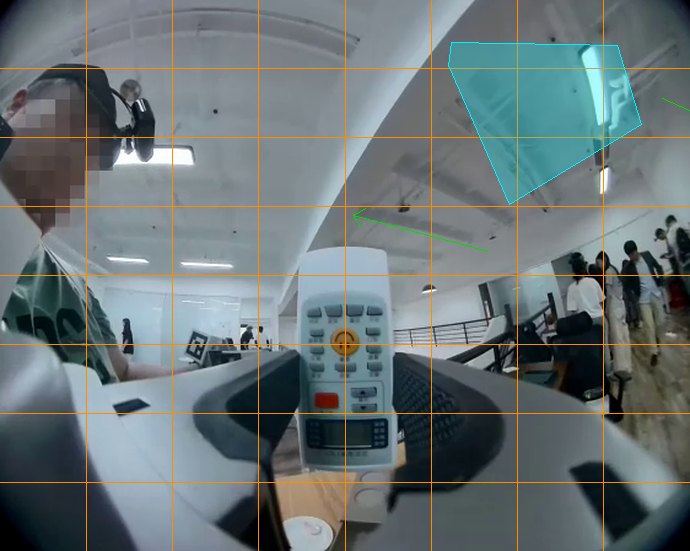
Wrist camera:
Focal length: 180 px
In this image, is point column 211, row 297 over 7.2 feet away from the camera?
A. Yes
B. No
A
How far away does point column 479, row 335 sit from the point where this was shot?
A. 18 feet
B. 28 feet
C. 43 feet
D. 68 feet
A
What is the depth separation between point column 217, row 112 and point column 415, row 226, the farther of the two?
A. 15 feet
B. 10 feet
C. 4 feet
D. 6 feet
B
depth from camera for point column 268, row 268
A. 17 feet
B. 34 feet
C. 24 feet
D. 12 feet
A
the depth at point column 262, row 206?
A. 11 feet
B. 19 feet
A
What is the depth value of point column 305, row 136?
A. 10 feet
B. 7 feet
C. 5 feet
B
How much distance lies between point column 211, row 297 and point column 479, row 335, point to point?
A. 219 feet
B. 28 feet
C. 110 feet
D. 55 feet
B
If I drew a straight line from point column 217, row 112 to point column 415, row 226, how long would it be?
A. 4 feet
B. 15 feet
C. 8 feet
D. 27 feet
B
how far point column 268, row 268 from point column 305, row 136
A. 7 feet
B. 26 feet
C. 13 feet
C
